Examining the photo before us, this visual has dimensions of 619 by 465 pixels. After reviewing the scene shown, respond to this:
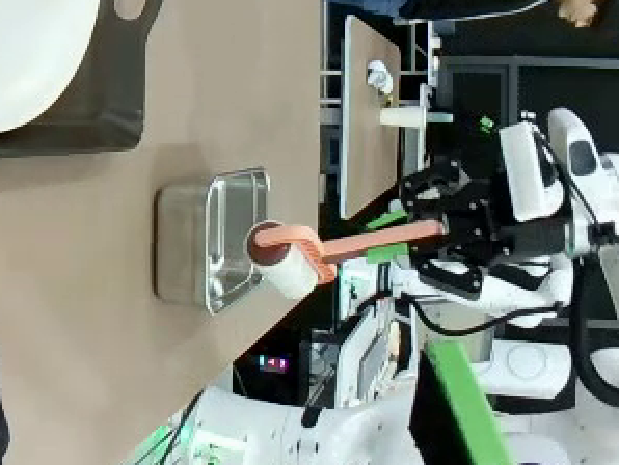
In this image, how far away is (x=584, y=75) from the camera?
14.967 ft

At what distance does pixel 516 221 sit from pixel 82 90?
361mm

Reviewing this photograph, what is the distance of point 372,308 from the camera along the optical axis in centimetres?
242.3

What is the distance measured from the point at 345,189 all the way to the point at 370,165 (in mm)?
392

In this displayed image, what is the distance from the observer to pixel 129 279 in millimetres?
619

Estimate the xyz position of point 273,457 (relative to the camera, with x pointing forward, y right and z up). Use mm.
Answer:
(1157, -50, -357)

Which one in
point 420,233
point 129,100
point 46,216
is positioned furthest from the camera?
point 420,233

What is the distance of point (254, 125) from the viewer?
0.916 m

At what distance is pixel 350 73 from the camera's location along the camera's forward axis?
2.122 m

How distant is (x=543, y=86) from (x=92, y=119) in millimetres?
4518

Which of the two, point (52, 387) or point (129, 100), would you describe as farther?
point (129, 100)

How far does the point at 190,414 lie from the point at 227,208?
1.701 ft

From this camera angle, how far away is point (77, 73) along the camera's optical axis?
1.670 ft

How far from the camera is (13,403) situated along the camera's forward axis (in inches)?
18.17

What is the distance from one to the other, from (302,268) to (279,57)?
43.5 cm

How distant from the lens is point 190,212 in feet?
2.092

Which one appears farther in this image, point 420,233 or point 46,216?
point 420,233

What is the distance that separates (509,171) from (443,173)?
4.34 inches

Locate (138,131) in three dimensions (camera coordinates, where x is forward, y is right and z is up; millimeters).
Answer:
(564, -131, 77)

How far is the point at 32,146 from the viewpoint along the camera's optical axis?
44.1 cm

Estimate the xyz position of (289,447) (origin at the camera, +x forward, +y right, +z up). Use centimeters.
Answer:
(114.3, -2.4, -33.4)

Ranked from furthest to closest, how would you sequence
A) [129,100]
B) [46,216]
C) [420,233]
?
[420,233] → [129,100] → [46,216]
